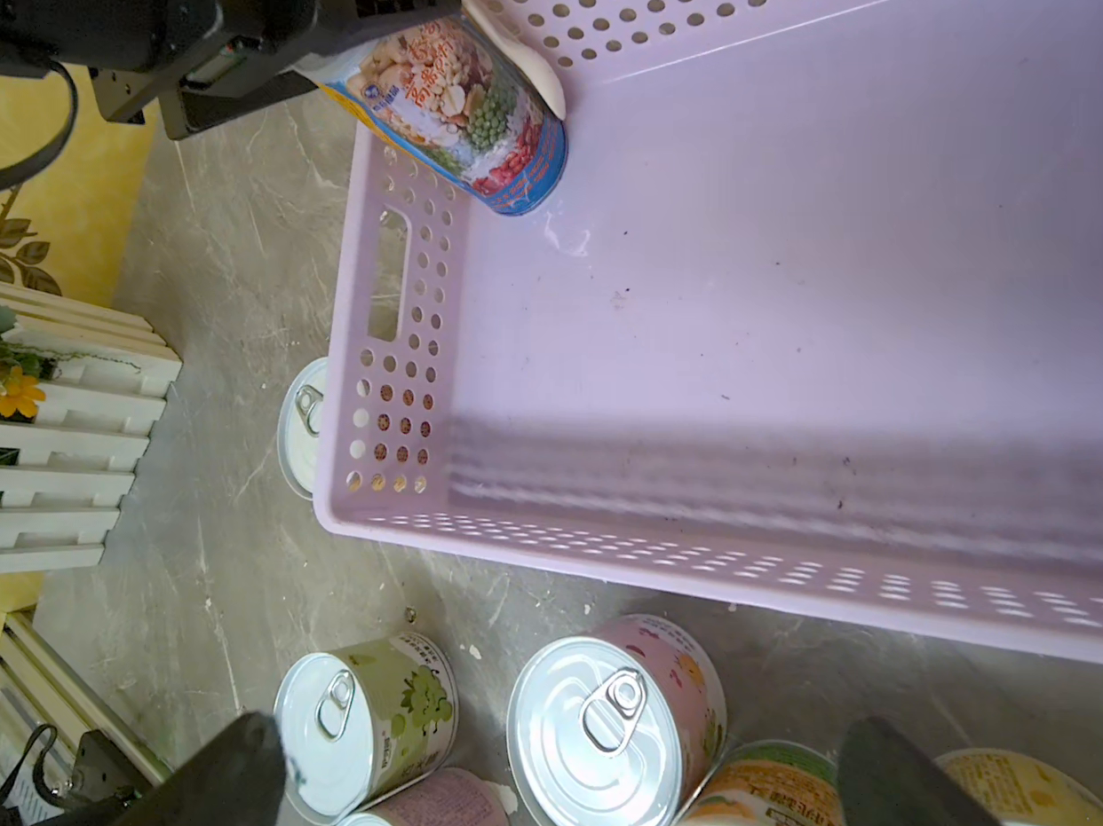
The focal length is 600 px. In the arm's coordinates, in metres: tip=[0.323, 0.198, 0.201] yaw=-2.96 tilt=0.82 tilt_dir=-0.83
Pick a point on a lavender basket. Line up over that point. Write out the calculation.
Lavender basket: pixel (785, 601)
Spot straight below the gripper: (775, 615)
Gap right in the picture ≈ 0.019 m
Gap up in the picture ≈ 0.013 m
Picture right, in the arm's axes = (cos(yaw), sin(yaw)) = (cos(-2.96), sin(-2.96)) = (-0.984, -0.181)
Picture up, in the arm's axes = (-sin(yaw), cos(yaw)) = (0.181, -0.984)
Move = gap right * picture right + gap up * picture up = 0.019 * (-0.984, -0.181) + 0.013 * (0.181, -0.984) = (-0.016, -0.016) m
New position = tip + move = (0.323, 0.198) + (-0.016, -0.016) = (0.307, 0.182) m
Length of the move = sqrt((-0.016)^2 + (-0.016)^2) = 0.023 m
Already lined up (within 0.02 m)? 0.023 >= 0.02, so no
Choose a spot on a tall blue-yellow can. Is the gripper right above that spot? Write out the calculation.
Tall blue-yellow can: pixel (470, 118)
Spot straight below the gripper: (775, 615)
Gap right in the picture ≈ -0.109 m
Gap up in the picture ≈ 0.214 m
Picture right, in the arm's axes = (cos(yaw), sin(yaw)) = (cos(-2.96), sin(-2.96)) = (-0.984, -0.181)
Picture up, in the arm's axes = (-sin(yaw), cos(yaw)) = (0.181, -0.984)
Move = gap right * picture right + gap up * picture up = -0.109 * (-0.984, -0.181) + 0.214 * (0.181, -0.984) = (0.146, -0.191) m
New position = tip + move = (0.323, 0.198) + (0.146, -0.191) = (0.469, 0.007) m
Length of the move = sqrt(0.146^2 + (-0.191)^2) = 0.240 m
Lined up (within 0.02 m)? 0.240 >= 0.02, so no
